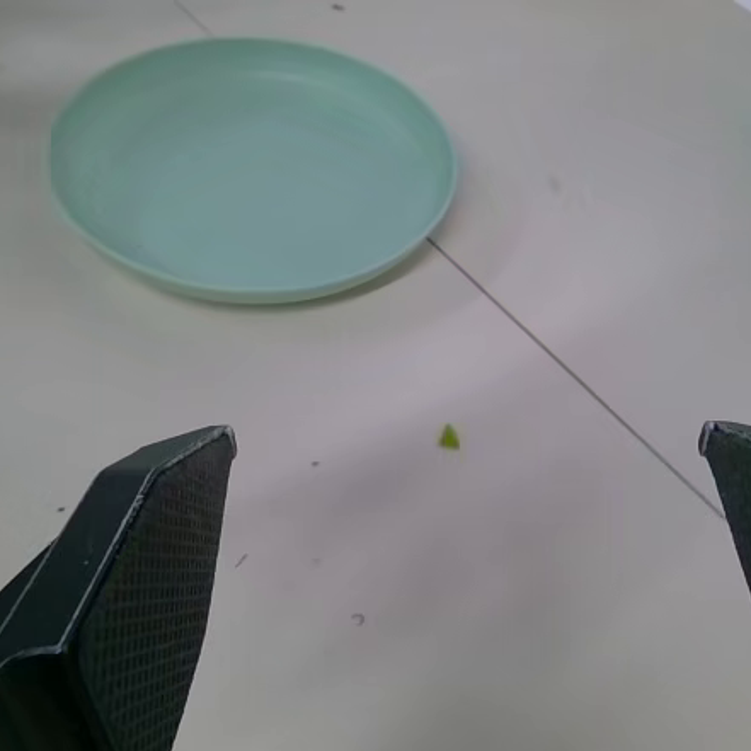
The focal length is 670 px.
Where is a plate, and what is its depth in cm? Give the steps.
Position in the image: (249, 162)
Edges: (50, 171), (455, 171)
Apparent span = 455 - 50 = 405 px
Physical span: about 20.3 cm
Depth = focal length * physical span / apparent span = 670 * 20.3 / 405 = 33.6 cm
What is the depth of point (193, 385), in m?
0.276
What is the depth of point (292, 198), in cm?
34.8
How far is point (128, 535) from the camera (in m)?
0.067
